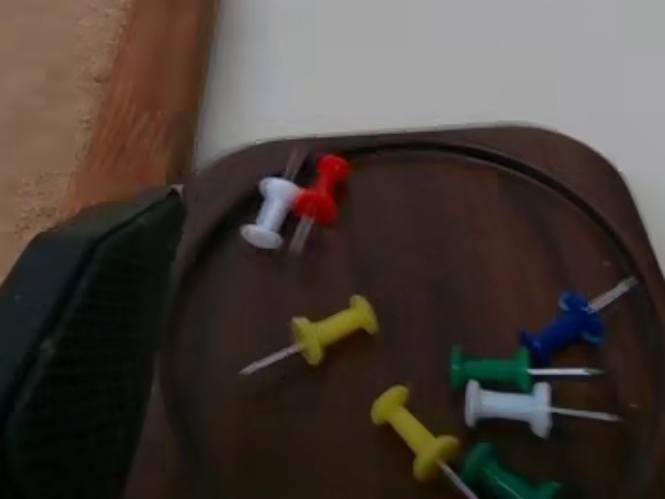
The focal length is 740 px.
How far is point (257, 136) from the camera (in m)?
0.166
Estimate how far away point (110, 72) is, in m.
0.179
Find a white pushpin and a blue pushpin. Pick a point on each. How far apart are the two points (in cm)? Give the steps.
White pushpin: at (260, 234), depth ≈ 14.4 cm
Blue pushpin: at (579, 324), depth ≈ 13.1 cm
Offset in the image plane ≈ 6.0 cm
Depth offset = 14.4 − 13.1 = 1.3 cm
Total distance = √(offset in the image plane² + depth offset²) = √(6.0² + 1.3²) = 6.1 cm
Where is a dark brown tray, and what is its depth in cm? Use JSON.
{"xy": [270, 488], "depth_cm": 11.6}
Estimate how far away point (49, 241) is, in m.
0.074
